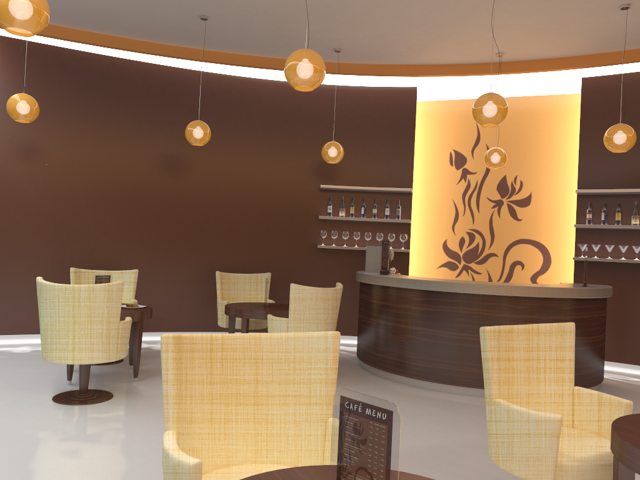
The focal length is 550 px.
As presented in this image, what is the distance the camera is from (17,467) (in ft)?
10.6

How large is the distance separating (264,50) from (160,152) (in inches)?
78.0

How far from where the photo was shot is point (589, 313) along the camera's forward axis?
219 inches

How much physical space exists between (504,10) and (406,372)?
157 inches

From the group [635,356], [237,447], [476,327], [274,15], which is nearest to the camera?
[237,447]

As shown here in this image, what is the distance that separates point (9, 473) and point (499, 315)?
13.6ft

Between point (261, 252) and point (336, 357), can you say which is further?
point (261, 252)

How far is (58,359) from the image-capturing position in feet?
14.4

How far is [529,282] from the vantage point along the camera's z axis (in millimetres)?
8220

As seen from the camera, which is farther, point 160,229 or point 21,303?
point 160,229

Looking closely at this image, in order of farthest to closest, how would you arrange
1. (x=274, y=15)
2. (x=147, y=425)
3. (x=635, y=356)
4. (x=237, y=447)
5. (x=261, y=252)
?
1. (x=261, y=252)
2. (x=635, y=356)
3. (x=274, y=15)
4. (x=147, y=425)
5. (x=237, y=447)

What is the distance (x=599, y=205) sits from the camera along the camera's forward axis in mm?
7201

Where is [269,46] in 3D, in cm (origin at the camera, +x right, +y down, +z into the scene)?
(-67, -256, 733)

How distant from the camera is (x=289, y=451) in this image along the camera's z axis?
90.0 inches

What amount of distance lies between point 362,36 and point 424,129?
7.97 feet

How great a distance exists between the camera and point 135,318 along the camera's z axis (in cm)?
524

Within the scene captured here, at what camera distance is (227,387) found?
2.27 m

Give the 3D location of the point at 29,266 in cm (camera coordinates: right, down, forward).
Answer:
(-367, 34, 700)

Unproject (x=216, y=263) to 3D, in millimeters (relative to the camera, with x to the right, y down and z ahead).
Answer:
(-1479, 335, 7926)

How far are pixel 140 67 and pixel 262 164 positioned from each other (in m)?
2.09

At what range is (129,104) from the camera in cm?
751

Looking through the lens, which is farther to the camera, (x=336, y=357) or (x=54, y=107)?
(x=54, y=107)

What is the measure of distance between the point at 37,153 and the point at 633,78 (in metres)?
7.64
